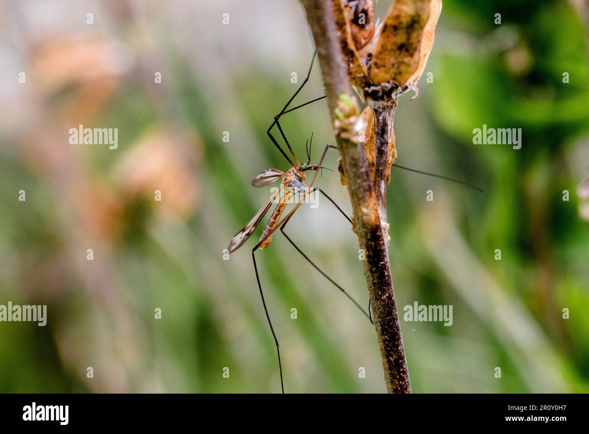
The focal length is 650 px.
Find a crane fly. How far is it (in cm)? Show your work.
Location: (286, 195)
Endpoints: (282, 388), (314, 53)
Apparent size = sqrt((314 - 282)^2 + (388 - 53)^2) = 337 px
Physical size ≈ 6.3 cm
Distance = focal length * physical size / apparent size = 650 * 6.3 / 337 = 12.2 cm
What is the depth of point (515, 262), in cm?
13.6
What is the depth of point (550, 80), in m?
0.124
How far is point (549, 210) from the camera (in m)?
0.132
